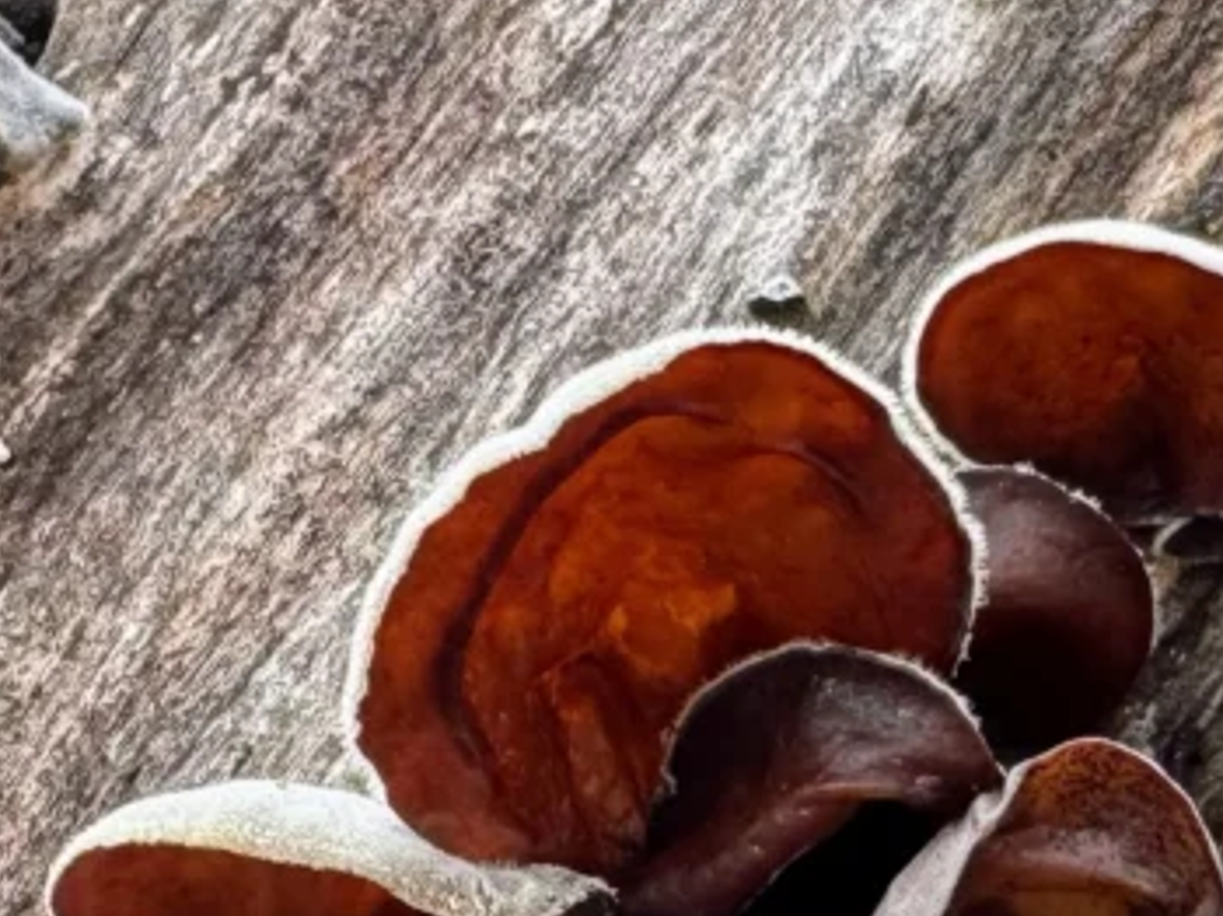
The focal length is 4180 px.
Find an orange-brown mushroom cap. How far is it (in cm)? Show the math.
Location: (641, 585)
Opposite edges: (368, 760), (899, 424)
Span in pixels = √((899 − 368)² + (760 − 424)²) = 628 px
True span ≈ 5.2 cm
Distance = focal length × true span / span in pixels = 4180 × 5.2 / 628 = 34.6 cm
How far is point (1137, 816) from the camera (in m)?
0.341
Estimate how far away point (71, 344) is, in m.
0.420
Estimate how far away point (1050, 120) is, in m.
0.403
